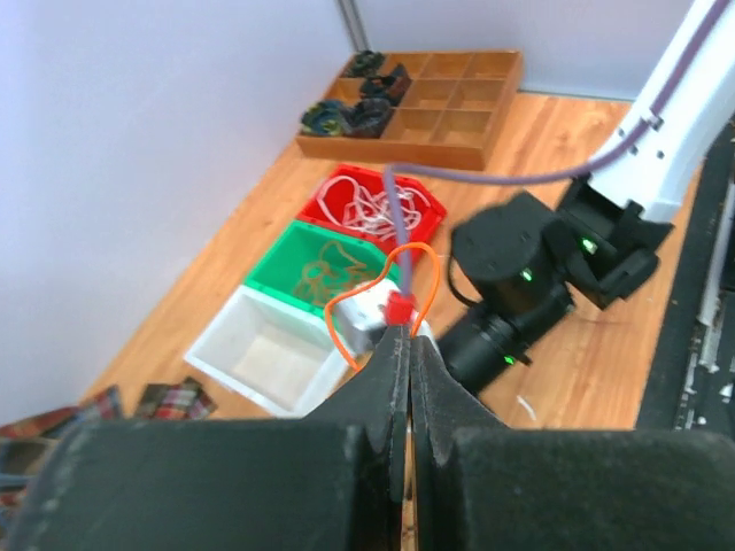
(1) Tell me how far into the scene the spot at (379, 230) sits, measured from the camera. (Unit: meters) Digits only.
Solution: 0.713
(2) Using depth, how far is the spot at (533, 223) from the spot at (167, 426)? (Unit: meters) Digits only.
Solution: 0.301
(3) Estimate the distance between the camera and the spot at (593, 199). (Unit: meters) Digits only.
Solution: 0.359
(4) Can you measure the spot at (536, 200) to the spot at (593, 199)? (Unit: meters) Digits only.
Solution: 0.075
(5) Of the spot at (167, 426) and the spot at (194, 272), which lies nearer to the camera?
Solution: spot at (167, 426)
(6) Is the spot at (536, 200) further away from the camera than the spot at (194, 231)? (yes/no)
Solution: no
(7) In this picture, how far from the camera is the spot at (533, 223)? (Unit: meters) Digits only.
Solution: 0.308
